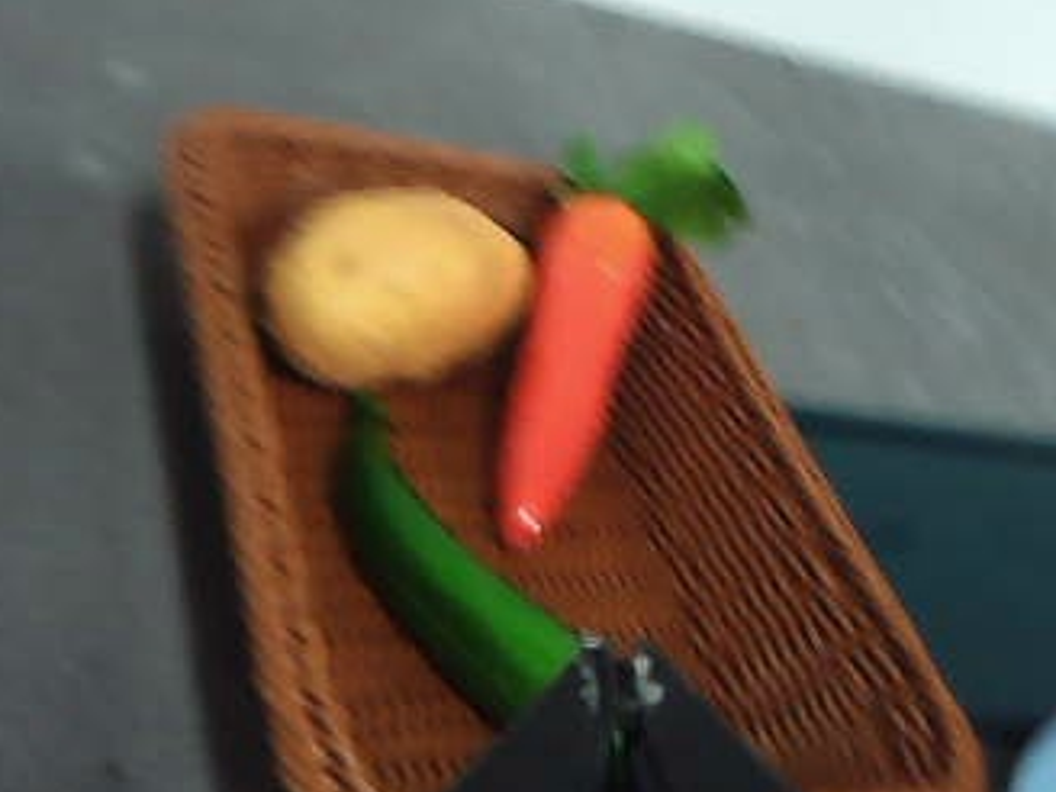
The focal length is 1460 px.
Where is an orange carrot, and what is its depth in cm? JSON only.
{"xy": [568, 358], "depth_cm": 47.7}
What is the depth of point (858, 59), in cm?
94.5
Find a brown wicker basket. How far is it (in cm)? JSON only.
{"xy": [809, 594], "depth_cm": 44.3}
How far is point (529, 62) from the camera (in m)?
0.752
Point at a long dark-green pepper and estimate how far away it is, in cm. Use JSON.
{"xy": [442, 577], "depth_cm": 40.3}
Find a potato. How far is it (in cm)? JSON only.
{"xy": [394, 281], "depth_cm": 45.6}
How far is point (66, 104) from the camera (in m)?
0.554
